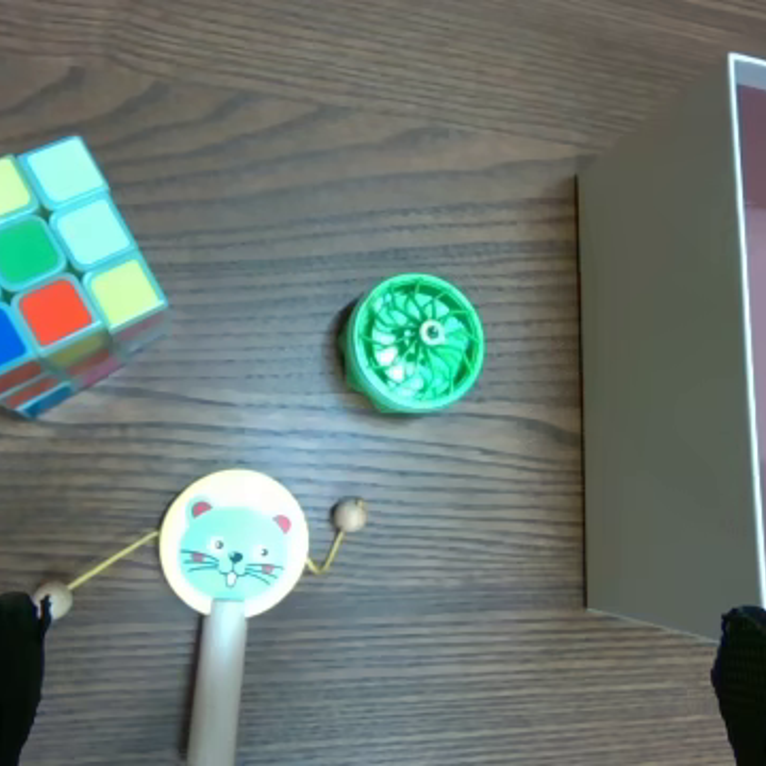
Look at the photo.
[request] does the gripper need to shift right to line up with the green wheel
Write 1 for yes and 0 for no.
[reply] 1
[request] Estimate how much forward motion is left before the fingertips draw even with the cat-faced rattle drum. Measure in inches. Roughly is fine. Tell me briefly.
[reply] Something like 5 inches.
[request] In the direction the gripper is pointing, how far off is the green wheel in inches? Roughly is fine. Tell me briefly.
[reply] Still 6 inches.
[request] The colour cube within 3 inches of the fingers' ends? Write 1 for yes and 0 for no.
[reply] 0
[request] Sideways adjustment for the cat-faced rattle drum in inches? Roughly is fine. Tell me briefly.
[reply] Close to 2 inches to the left.
